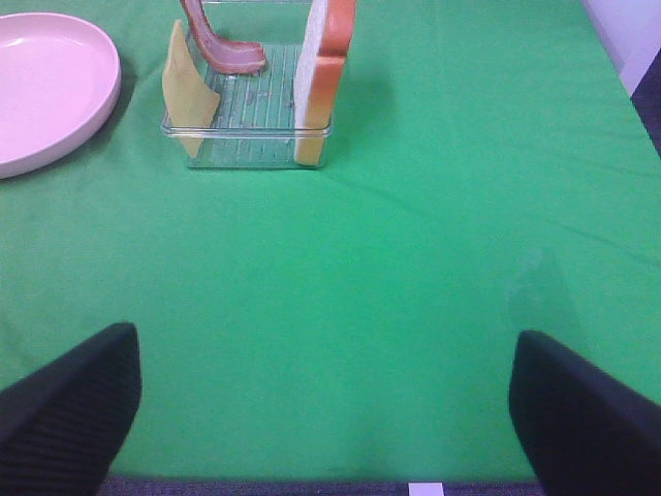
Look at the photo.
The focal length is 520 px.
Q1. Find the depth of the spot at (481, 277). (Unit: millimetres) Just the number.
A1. 374

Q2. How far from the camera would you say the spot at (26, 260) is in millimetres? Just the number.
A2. 382

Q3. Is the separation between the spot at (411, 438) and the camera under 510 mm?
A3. yes

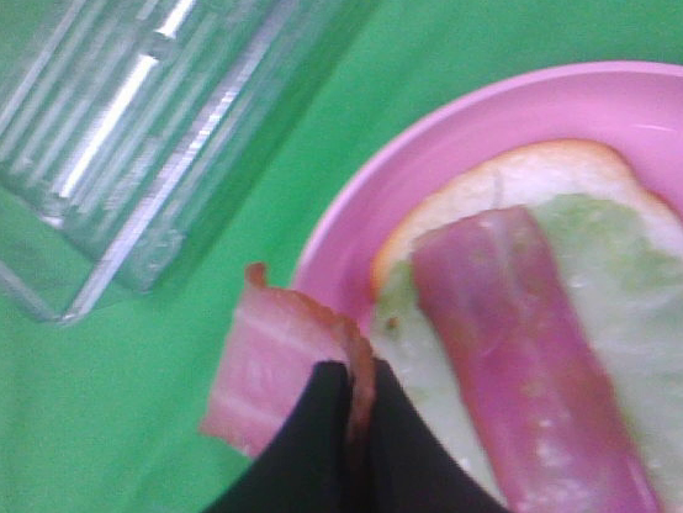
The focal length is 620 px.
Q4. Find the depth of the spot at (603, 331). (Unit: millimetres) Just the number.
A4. 196

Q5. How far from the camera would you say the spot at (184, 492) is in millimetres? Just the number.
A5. 258

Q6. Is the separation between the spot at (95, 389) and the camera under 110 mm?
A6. no

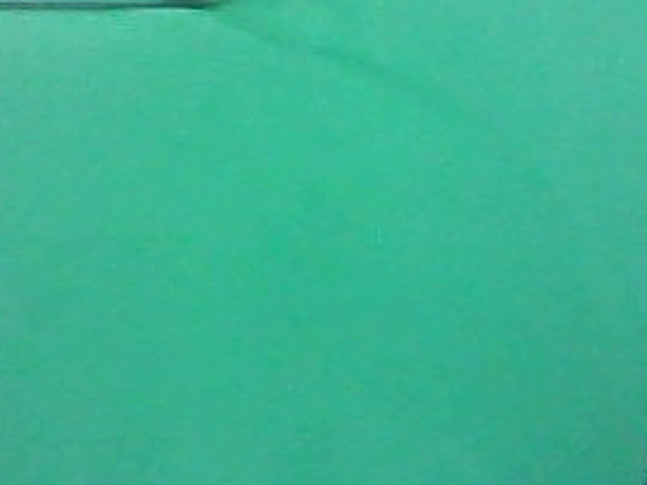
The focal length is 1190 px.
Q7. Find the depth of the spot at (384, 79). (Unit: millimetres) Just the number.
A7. 412

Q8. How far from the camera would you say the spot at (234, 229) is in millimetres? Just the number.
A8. 379

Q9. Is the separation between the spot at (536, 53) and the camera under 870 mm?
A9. yes

